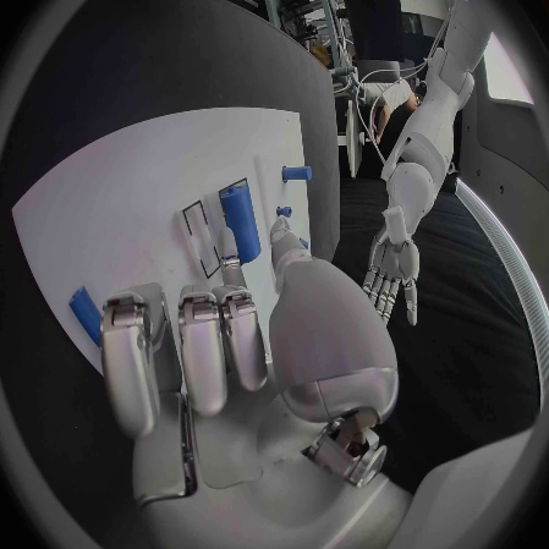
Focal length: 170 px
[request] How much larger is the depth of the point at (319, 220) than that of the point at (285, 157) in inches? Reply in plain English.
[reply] Depth difference is 8.1 in.
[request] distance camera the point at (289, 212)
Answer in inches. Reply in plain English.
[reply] 9.2 in.
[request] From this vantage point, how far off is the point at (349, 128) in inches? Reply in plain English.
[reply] About 46.0 in from the camera.
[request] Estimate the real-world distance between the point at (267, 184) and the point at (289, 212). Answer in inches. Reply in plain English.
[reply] ~1.8 in
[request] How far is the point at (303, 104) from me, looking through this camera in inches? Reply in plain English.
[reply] It's 10.9 in away.
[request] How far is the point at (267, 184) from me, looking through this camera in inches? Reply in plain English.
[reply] It's 8.2 in away.
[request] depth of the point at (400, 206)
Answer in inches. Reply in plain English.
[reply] It's about 8.8 in away.
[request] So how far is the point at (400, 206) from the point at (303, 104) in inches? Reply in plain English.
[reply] They're about 10.1 in apart.
